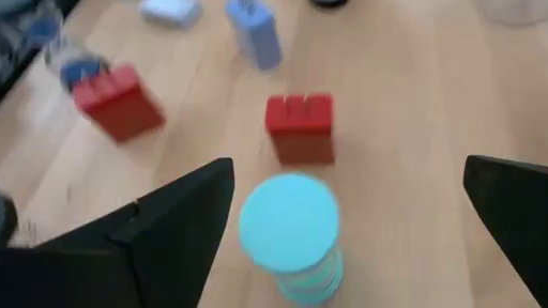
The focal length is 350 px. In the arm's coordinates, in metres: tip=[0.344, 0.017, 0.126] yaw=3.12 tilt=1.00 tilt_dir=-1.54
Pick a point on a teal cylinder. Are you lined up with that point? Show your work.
Teal cylinder: pixel (290, 211)
Going straight down, the gripper lands at: (356, 275)
Gap right in the image: about -0.027 m
Gap up in the image: about 0.006 m
Image right, in the arm's axes = (cos(yaw), sin(yaw)) = (cos(3.12), sin(3.12)) = (-1.000, 0.022)
Image up, in the arm's axes = (-sin(yaw), cos(yaw)) = (-0.022, -1.000)
Move = gap right * image right + gap up * image up = -0.027 * (-1.000, 0.022) + 0.006 * (-0.022, -1.000) = (0.027, -0.007) m
Goal = tip + move = (0.344, 0.017) + (0.027, -0.007) = (0.371, 0.010) m
Distance to move = sqrt(0.027^2 + (-0.007)^2) = 0.028 m
Lined up (within 0.02 m)? 0.028 >= 0.02, so no
